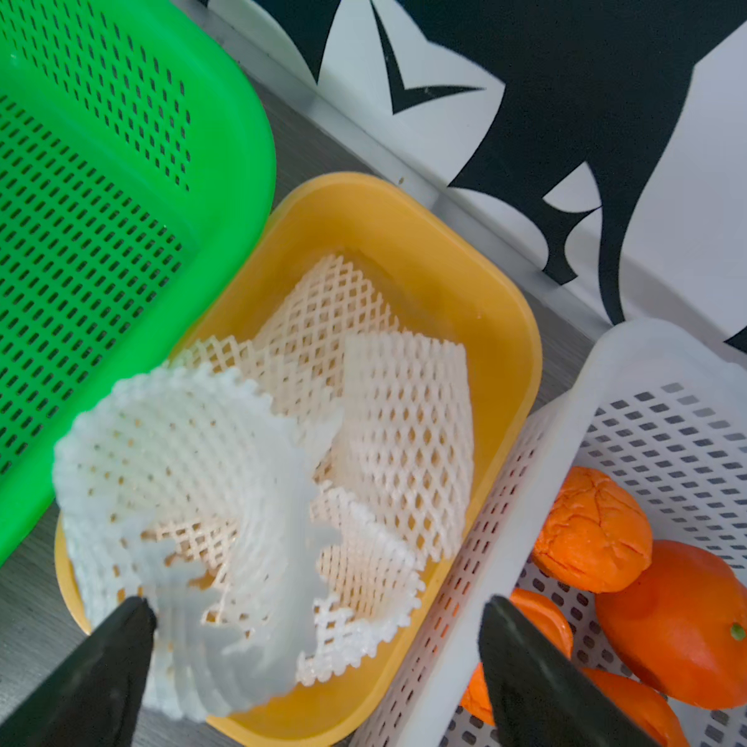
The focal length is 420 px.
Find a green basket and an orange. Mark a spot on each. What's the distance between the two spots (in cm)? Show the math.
Green basket: pixel (10, 164), depth ≈ 24.9 cm
Orange: pixel (591, 548), depth ≈ 21.9 cm
Gap across the image ≈ 38.5 cm
Depth gap = 24.9 - 21.9 = 3.0 cm
Straight-line distance = √(gap across the image² + depth gap²) = √(38.5² + 3.0²) = 38.6 cm
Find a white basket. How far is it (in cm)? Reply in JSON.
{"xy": [745, 486], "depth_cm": 23.3}
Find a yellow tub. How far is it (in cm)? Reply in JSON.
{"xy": [451, 297], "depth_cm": 25.5}
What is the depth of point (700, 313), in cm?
29.2
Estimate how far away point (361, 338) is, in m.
0.19
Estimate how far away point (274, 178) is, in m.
0.18
